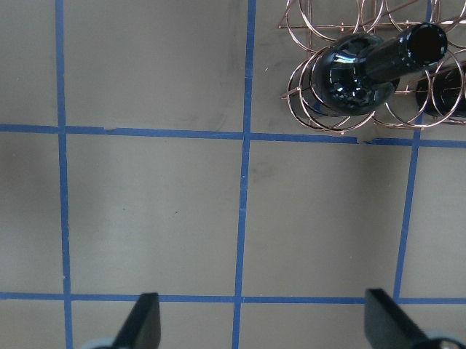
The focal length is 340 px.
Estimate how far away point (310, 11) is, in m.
0.44
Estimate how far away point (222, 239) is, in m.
0.48
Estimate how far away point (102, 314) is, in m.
0.49
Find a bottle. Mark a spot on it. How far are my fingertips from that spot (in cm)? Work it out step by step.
Where the fingertips would meet: pixel (260, 298), depth ≈ 16.0 cm
Bottle: pixel (357, 74), depth ≈ 27.1 cm
Forward = object depth − fingertip depth = 27.1 − 16.0 = 11.1 cm
Right of the fingertips ≈ 8.6 cm
Down from the fingertips ≈ -13.9 cm
Straight-line distance = √(forward² + right² + down²) = √(11.1² + 8.6² + (-13.9)²) = 19.8 cm
